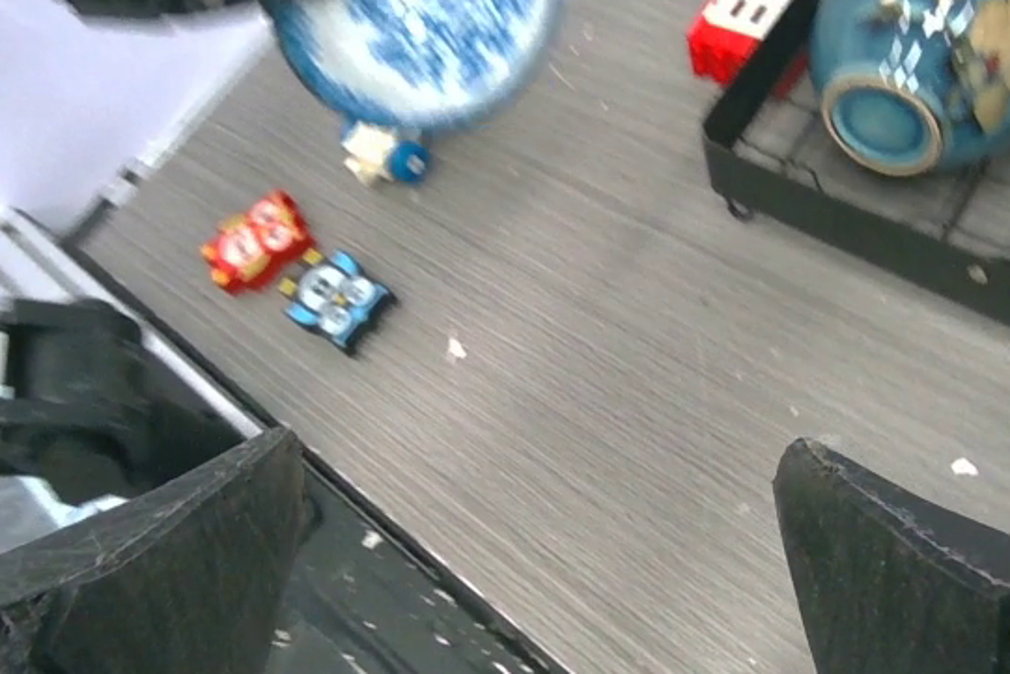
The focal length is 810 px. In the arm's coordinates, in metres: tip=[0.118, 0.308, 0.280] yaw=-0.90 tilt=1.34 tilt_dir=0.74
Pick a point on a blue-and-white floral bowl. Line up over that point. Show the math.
Blue-and-white floral bowl: at (413, 45)
Where the gripper would land: (710, 635)
Error right in the image ≈ -0.081 m
Error up in the image ≈ 0.213 m
Image right, in the arm's axes = (cos(yaw), sin(yaw)) = (cos(-0.90), sin(-0.90)) = (0.622, -0.783)
Image up, in the arm's axes = (-sin(yaw), cos(yaw)) = (0.783, 0.622)
Move = error right × image right + error up × image up = -0.081 × (0.622, -0.783) + 0.213 × (0.783, 0.622) = (0.116, 0.196) m
New position = tip + move = (0.118, 0.308) + (0.116, 0.196) = (0.234, 0.504) m
Distance to move = √(0.116² + 0.196²) = 0.228 m
Lined up already (within 0.02 m)? 0.228 ≥ 0.02, so no
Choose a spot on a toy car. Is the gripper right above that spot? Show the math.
Toy car: at (340, 301)
Where the gripper would land: (710, 635)
Error right in the image ≈ -0.206 m
Error up in the image ≈ 0.200 m
Image right, in the arm's axes = (cos(yaw), sin(yaw)) = (cos(-0.90), sin(-0.90)) = (0.622, -0.783)
Image up, in the arm's axes = (-sin(yaw), cos(yaw)) = (0.783, 0.622)
Move = error right × image right + error up × image up = -0.206 × (0.622, -0.783) + 0.200 × (0.783, 0.622) = (0.028, 0.286) m
New position = tip + move = (0.118, 0.308) + (0.028, 0.286) = (0.146, 0.594) m
Distance to move = √(0.028² + 0.286²) = 0.287 m
Lined up (within 0.02 m)? 0.287 ≥ 0.02, so no
